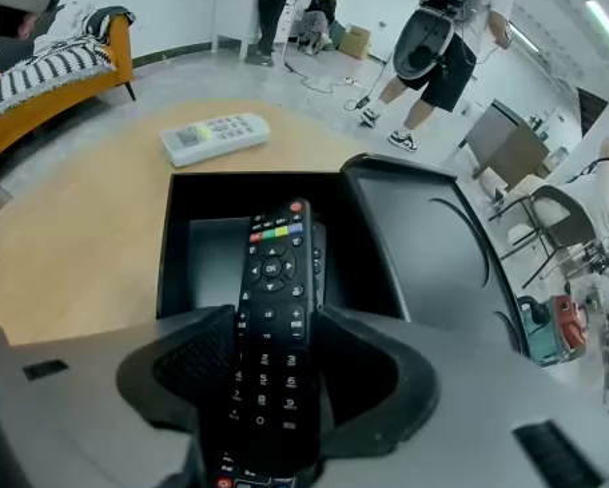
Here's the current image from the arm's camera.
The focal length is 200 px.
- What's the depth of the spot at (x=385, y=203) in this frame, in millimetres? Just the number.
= 137
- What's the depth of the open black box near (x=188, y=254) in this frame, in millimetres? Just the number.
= 140
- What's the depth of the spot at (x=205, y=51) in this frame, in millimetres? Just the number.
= 1397
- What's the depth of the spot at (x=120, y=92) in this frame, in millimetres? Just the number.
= 767
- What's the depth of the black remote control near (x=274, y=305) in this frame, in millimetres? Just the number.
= 105
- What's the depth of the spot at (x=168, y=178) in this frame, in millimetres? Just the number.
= 166
